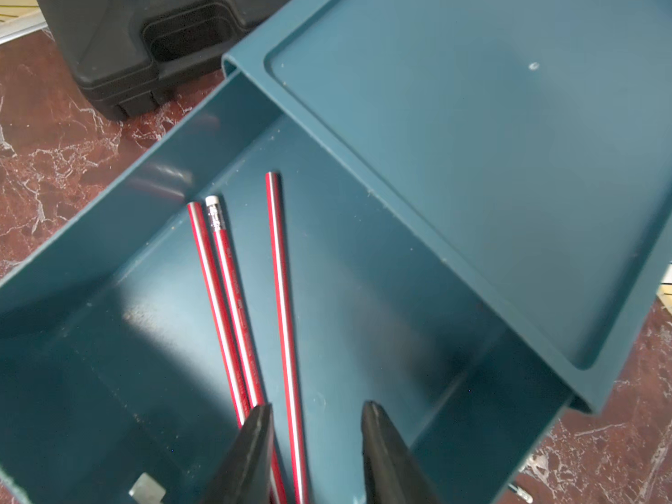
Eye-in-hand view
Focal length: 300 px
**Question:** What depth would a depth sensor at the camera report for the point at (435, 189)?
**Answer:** 124mm

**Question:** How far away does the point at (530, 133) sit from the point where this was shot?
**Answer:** 139mm

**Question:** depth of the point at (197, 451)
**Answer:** 156mm

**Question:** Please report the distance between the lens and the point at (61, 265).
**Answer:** 117mm

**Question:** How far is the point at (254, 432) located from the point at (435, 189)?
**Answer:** 101mm

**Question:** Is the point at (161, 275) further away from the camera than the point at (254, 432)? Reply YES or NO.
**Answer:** YES

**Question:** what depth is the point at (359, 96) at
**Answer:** 124mm

